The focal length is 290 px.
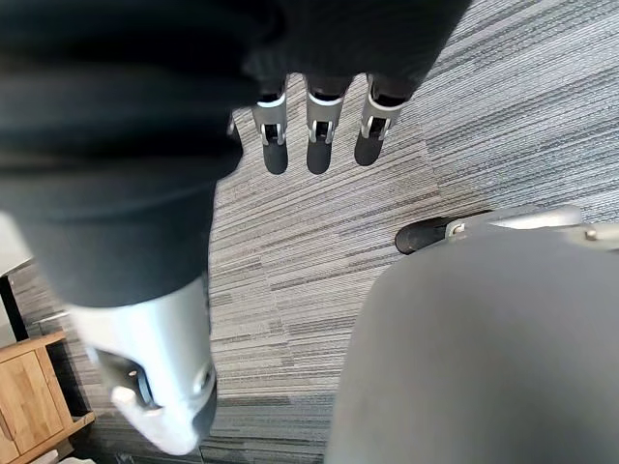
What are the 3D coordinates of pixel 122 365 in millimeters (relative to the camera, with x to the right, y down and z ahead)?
(-42, 29, 68)

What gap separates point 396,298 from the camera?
0.529 ft

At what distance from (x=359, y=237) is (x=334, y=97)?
1.709 feet

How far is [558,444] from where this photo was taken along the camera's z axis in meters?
0.08

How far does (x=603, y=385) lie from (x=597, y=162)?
1.812ft

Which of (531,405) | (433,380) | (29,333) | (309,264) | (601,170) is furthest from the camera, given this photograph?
(29,333)

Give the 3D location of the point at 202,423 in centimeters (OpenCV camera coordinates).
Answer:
(-3.0, 5.5, 8.9)

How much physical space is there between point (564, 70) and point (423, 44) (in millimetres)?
594

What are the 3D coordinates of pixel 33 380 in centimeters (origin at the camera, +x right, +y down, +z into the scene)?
(-99.8, 51.0, 107.0)

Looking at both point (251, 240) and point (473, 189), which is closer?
point (473, 189)

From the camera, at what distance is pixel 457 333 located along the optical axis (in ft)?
0.40

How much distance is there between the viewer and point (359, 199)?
2.032ft

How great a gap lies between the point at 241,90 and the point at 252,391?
3.108ft

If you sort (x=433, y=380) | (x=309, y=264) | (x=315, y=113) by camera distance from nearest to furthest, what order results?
(x=433, y=380) < (x=315, y=113) < (x=309, y=264)

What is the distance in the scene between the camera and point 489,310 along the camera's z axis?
0.12 metres

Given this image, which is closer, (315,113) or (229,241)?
(315,113)

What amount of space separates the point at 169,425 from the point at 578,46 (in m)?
0.69

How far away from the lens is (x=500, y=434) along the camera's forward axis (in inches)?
3.50

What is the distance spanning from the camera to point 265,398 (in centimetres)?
84.9

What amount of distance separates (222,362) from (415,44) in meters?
0.97

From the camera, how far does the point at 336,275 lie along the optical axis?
677 millimetres

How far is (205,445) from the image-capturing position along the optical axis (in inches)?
39.74

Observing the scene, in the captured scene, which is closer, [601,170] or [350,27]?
[350,27]
